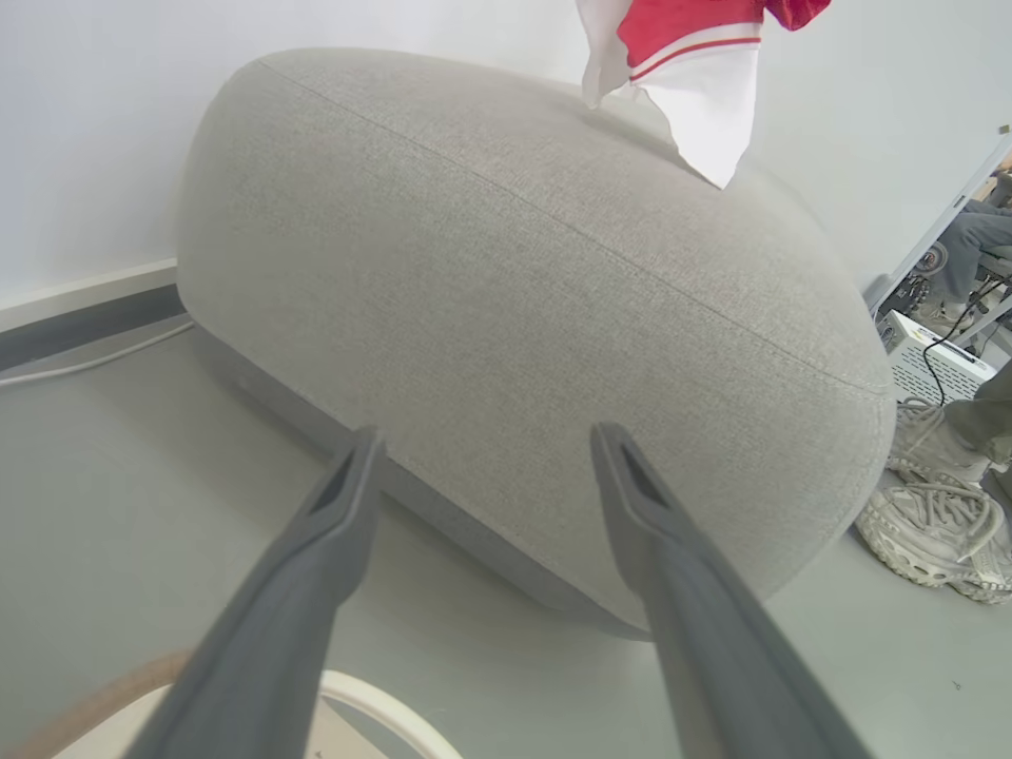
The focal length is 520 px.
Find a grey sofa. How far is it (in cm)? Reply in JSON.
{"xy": [506, 274], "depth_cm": 31.5}
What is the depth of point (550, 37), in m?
1.034
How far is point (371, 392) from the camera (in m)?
0.385
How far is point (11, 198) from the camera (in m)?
0.412
